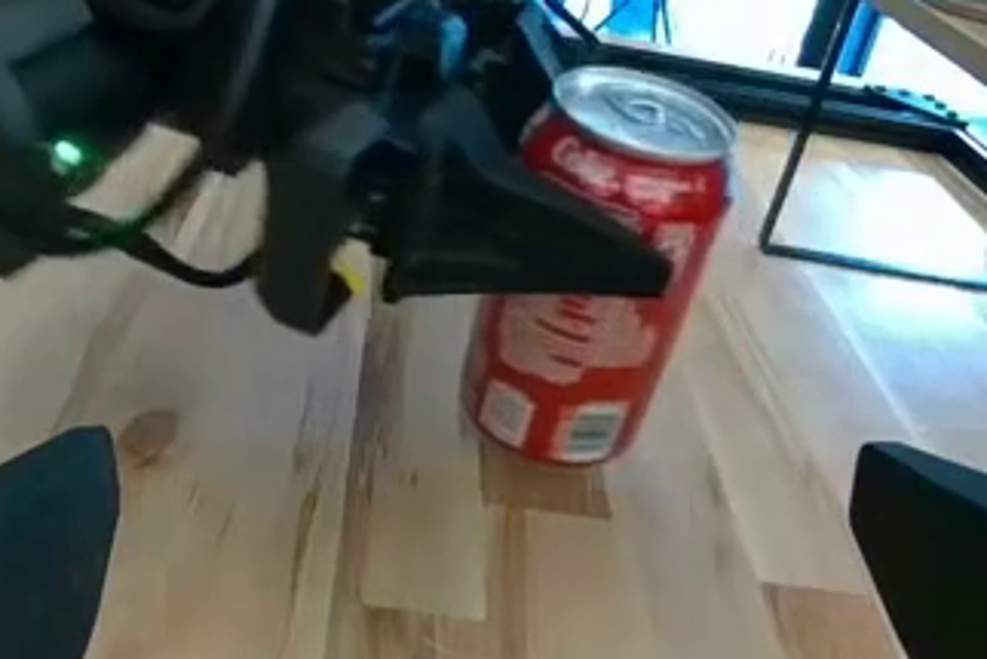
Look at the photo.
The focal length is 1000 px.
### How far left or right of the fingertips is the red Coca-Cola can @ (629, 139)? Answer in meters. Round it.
right: 0.05 meters

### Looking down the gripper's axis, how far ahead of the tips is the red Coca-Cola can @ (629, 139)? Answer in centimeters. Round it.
19 centimeters

